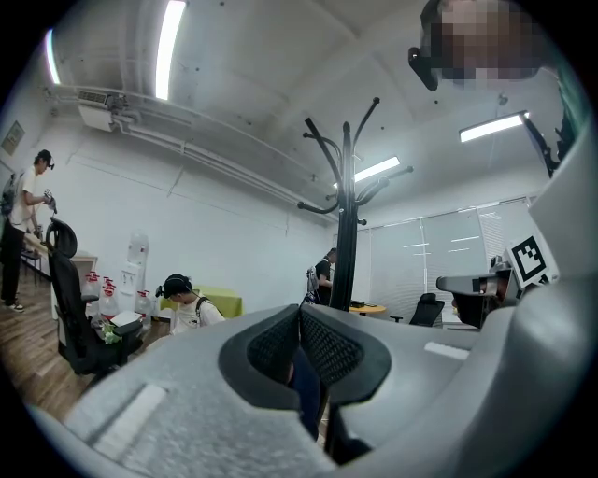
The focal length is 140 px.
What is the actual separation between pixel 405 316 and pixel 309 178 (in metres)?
3.181

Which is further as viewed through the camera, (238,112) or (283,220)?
(283,220)

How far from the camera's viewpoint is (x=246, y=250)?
8.848ft

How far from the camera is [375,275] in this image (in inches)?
106.73

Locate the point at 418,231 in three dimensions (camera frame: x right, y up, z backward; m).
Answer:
(2.380, 0.105, -2.313)

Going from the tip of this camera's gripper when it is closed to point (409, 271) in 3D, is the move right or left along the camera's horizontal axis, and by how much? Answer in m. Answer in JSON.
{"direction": "right", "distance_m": 2.102}

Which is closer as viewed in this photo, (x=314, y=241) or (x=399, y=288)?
(x=399, y=288)

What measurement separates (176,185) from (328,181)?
348.3cm

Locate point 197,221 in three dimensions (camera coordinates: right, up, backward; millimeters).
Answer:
(-1813, 262, -2208)

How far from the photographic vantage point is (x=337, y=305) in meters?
0.289

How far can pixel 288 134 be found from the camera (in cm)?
260.6

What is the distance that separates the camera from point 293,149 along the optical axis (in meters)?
2.999

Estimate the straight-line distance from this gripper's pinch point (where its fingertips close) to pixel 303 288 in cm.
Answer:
352.0

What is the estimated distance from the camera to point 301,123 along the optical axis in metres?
2.318

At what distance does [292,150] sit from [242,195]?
62.40 inches

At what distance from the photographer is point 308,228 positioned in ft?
12.624

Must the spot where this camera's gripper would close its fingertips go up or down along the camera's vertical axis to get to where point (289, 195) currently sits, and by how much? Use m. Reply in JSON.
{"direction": "up", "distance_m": 0.935}

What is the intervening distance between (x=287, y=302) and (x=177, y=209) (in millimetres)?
2918

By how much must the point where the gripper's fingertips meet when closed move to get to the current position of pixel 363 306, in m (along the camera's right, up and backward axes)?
(1.125, -1.173, -2.058)

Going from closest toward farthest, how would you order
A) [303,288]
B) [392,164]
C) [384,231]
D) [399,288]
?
[392,164] → [399,288] → [384,231] → [303,288]

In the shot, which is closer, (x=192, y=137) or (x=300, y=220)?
(x=192, y=137)

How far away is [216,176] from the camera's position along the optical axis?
2508 millimetres

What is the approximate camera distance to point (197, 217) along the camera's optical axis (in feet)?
7.266

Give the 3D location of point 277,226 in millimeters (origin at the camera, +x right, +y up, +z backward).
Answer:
(-483, 233, -3254)

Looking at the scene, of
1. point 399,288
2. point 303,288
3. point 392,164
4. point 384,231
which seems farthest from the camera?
point 303,288

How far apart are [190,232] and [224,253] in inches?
28.39

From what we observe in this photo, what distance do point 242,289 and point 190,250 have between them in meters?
1.194
